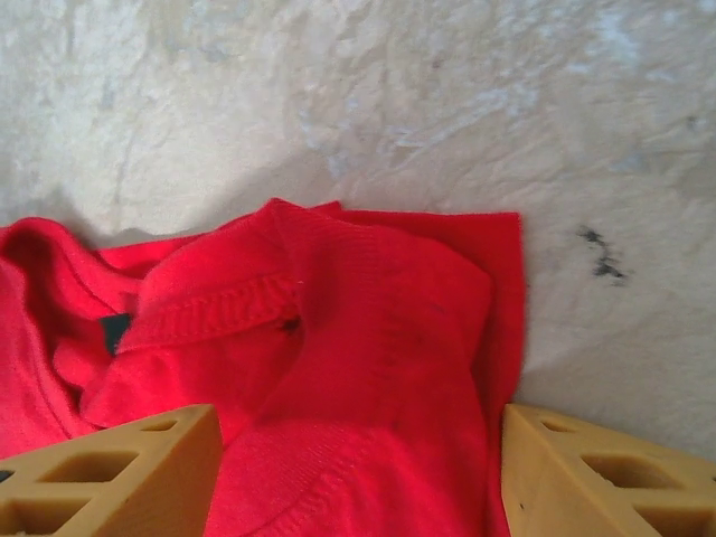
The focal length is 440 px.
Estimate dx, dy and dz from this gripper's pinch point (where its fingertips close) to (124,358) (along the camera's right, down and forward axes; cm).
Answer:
(-6.0, -1.0, 1.9)

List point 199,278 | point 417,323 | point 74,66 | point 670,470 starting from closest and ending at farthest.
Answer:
1. point 670,470
2. point 417,323
3. point 199,278
4. point 74,66

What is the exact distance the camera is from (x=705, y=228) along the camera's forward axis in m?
0.07

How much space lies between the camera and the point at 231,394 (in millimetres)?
103

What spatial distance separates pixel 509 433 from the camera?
8.7 centimetres

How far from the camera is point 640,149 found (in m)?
0.07

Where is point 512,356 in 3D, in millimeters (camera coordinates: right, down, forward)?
(31, 18, 87)

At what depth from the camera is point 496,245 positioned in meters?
0.09

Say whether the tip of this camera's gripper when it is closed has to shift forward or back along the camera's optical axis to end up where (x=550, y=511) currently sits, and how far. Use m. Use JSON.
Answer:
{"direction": "back", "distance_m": 0.024}

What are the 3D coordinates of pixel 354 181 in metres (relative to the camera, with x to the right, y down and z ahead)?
(0.000, -0.019, 0.101)

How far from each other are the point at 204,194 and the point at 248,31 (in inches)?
1.83

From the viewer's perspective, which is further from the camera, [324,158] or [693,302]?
[324,158]

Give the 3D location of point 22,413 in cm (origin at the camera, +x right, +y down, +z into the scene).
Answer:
(-14.3, 6.3, 18.7)

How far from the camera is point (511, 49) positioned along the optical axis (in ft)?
0.25

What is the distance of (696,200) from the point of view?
0.221 feet

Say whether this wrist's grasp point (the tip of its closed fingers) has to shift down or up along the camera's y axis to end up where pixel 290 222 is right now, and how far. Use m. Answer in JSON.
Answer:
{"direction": "up", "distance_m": 0.043}

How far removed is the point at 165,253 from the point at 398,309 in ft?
0.30

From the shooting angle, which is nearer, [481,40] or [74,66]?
[481,40]

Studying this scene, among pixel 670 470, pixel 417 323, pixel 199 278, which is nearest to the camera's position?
pixel 670 470

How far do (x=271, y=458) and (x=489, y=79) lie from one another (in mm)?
87

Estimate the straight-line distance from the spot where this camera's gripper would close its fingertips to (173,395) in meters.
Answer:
0.05

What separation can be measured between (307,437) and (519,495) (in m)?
0.04

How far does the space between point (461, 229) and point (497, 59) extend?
0.104ft

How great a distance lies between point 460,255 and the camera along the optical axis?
0.09 meters

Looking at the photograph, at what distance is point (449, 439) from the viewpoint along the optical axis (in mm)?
85

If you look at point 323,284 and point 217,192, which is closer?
point 323,284

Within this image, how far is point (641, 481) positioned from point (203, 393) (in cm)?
8.8
